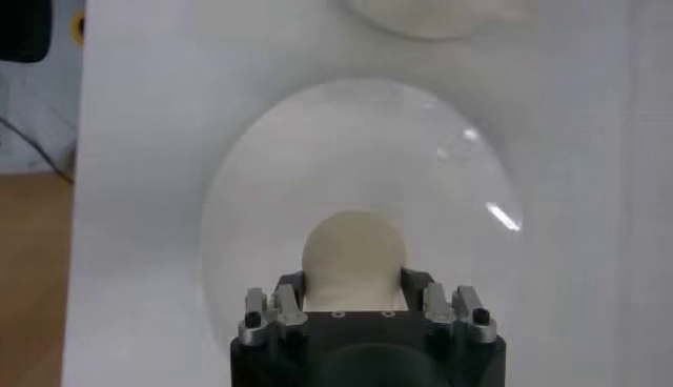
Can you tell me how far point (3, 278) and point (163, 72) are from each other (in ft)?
3.414

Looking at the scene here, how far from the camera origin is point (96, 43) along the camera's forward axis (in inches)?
11.13

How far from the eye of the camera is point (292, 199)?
1.027ft

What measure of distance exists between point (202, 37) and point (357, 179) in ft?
0.612

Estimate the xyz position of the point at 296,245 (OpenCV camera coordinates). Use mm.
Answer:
(-39, 41, 313)

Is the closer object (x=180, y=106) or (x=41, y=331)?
(x=180, y=106)

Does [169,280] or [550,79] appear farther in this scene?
[550,79]

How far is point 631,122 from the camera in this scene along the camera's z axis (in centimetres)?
42.3

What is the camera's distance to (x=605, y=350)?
41.8 centimetres

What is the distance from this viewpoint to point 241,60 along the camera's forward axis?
1.018ft

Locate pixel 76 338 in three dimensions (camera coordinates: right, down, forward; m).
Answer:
(-0.212, 0.111, 0.276)

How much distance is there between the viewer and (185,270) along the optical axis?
0.971ft

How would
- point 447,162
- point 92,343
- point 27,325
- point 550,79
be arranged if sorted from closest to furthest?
1. point 92,343
2. point 447,162
3. point 550,79
4. point 27,325

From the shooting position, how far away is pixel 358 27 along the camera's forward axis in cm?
33.8

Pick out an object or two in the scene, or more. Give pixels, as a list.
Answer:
- bun [354, 258]

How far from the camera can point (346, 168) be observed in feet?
1.071

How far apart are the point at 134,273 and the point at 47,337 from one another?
38.58 inches

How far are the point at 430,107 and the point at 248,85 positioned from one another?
0.561 feet
